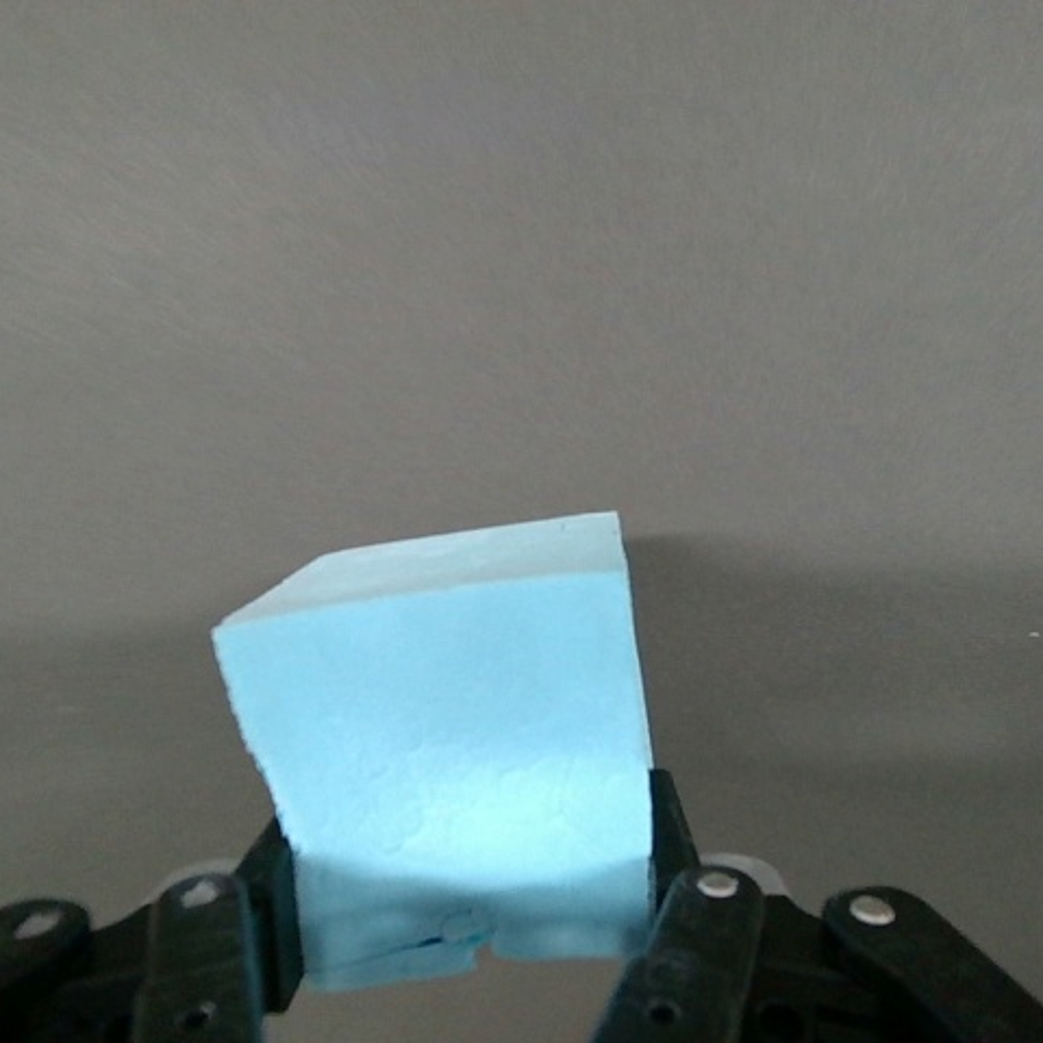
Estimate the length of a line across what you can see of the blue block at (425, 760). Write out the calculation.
True size ≈ 5.7 cm
Opposite edges: (267, 783), (646, 729)
Size in pixels = √((646 − 267)² + (783 − 729)²) = 383 px
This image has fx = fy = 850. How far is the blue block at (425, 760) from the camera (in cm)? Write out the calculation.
Distance from the camera = focal length × true size ÷ size in pixels = 850 × 5.7 ÷ 383 = 12.7 cm
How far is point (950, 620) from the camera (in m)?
0.215
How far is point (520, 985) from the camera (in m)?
0.232
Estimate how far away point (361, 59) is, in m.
0.199
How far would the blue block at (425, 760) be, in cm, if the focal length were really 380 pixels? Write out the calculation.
Distance from the camera = focal length × true size ÷ size in pixels = 380 × 5.7 ÷ 383 = 5.7 cm
